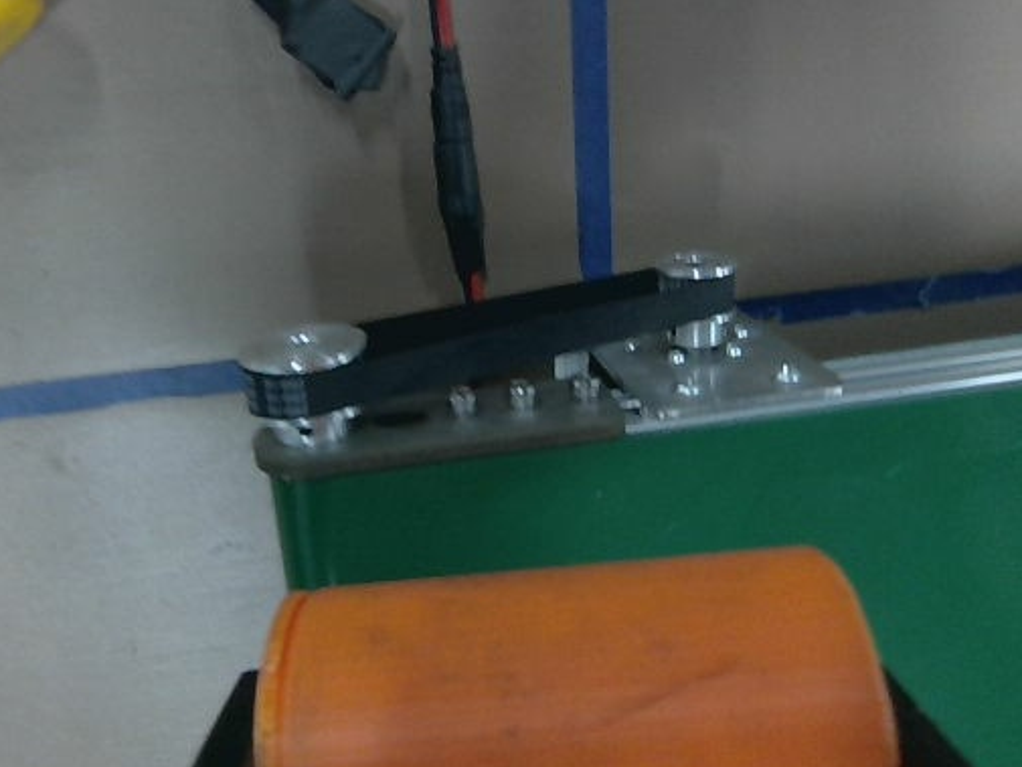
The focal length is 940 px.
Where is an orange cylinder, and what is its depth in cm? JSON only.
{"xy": [683, 695], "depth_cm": 11.4}
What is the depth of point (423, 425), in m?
0.209
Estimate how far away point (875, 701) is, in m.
0.114
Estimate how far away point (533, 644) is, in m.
0.119
